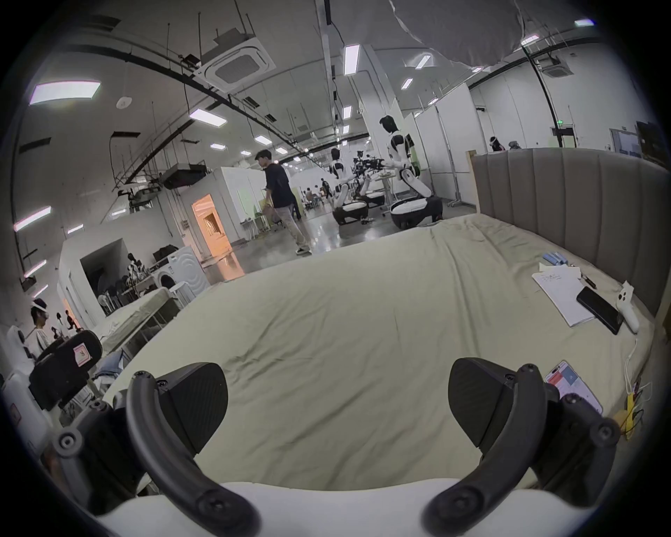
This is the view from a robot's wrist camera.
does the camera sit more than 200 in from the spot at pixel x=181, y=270 No
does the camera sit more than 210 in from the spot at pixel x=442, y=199 No
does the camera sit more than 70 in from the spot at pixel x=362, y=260 No
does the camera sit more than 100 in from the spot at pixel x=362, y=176 Yes
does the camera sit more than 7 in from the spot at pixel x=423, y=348 Yes
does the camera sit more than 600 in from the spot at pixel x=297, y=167 No
